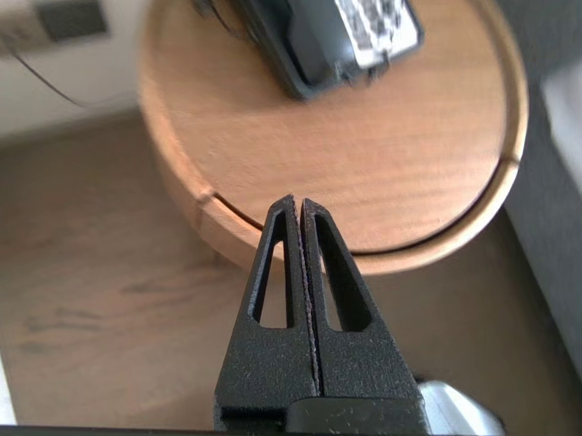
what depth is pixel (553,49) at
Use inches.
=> Around 29.0 inches
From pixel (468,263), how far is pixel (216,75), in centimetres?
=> Around 86.3 centimetres
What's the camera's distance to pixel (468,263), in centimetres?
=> Around 101.8 centimetres
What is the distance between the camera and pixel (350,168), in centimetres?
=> Around 39.2 centimetres
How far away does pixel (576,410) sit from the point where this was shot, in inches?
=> Around 39.5 inches
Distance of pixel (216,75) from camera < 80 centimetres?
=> Yes
